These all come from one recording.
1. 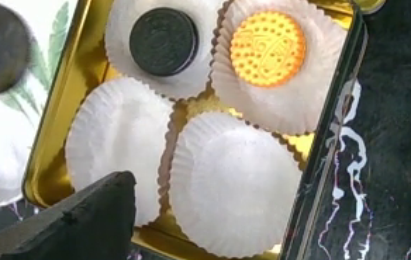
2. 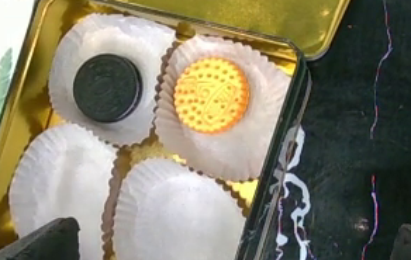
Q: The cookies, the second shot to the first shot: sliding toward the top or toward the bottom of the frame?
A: toward the top
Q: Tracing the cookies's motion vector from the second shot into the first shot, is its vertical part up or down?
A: up
